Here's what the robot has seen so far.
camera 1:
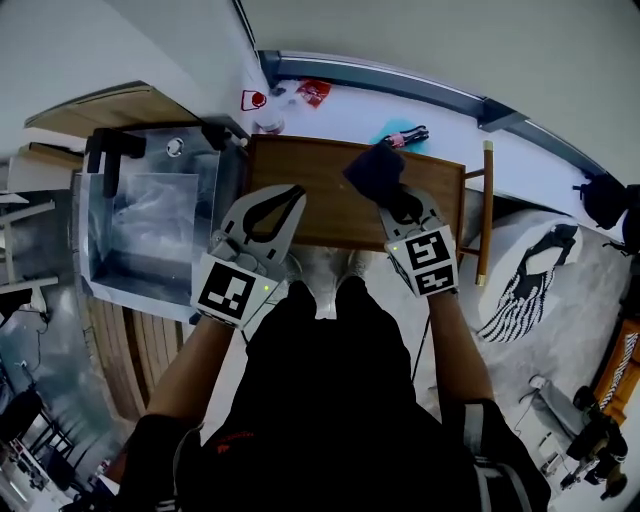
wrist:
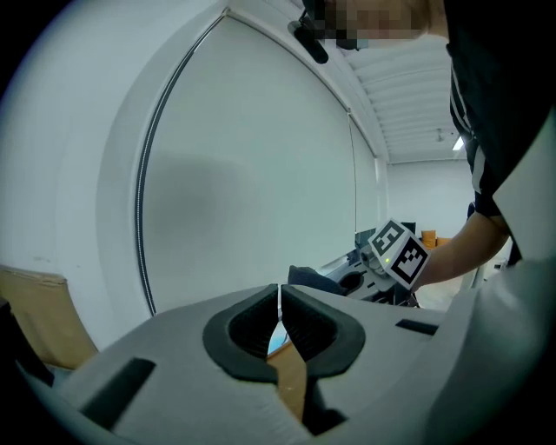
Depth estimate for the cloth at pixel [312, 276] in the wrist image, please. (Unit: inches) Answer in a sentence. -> The z-distance from the camera to the cloth at pixel [312, 276] in the wrist image is 8.1 inches.
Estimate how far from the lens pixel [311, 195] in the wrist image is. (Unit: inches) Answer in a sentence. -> As far as I can tell, pixel [311, 195] in the wrist image is 32.3 inches from the camera.
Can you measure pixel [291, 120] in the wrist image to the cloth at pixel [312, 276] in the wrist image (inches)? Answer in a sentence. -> From pixel [291, 120] in the wrist image to the cloth at pixel [312, 276] in the wrist image it is 34.8 inches.
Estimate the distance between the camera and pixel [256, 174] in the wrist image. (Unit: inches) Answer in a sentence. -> From where the picture was taken, pixel [256, 174] in the wrist image is about 22.0 inches away.
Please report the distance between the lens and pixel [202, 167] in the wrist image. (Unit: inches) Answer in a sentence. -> Seen from the camera, pixel [202, 167] in the wrist image lies at a depth of 16.3 inches.
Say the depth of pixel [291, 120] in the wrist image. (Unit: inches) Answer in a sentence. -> Looking through the camera, pixel [291, 120] in the wrist image is about 27.5 inches away.
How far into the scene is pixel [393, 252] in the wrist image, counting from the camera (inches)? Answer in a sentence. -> The distance from the camera to pixel [393, 252] in the wrist image is 5.5 inches.
